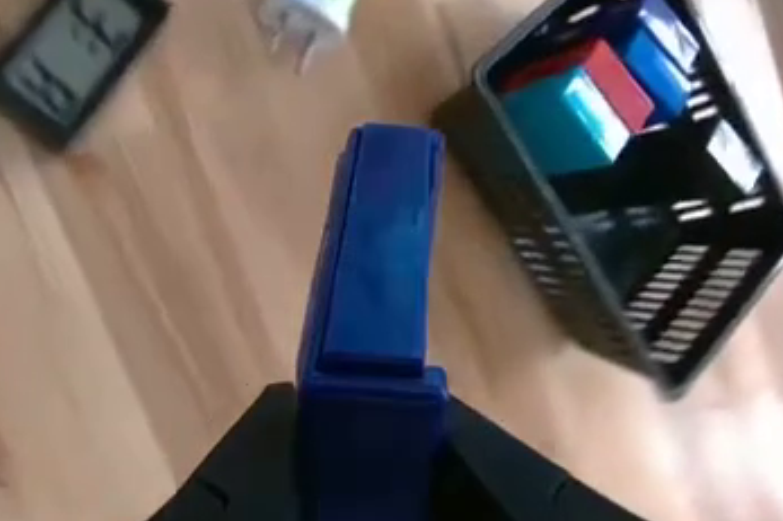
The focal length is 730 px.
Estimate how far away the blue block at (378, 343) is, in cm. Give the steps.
Real size ≈ 1.5 cm
Edges: (300, 346), (424, 342)
Size in the image = √((424 - 300)² + (346 - 342)²) = 124 px
Depth = focal length × real size / size in the image = 730 × 1.5 / 124 = 8.8 cm
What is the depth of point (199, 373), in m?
0.26
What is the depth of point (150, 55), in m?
0.26
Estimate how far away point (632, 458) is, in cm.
35.2
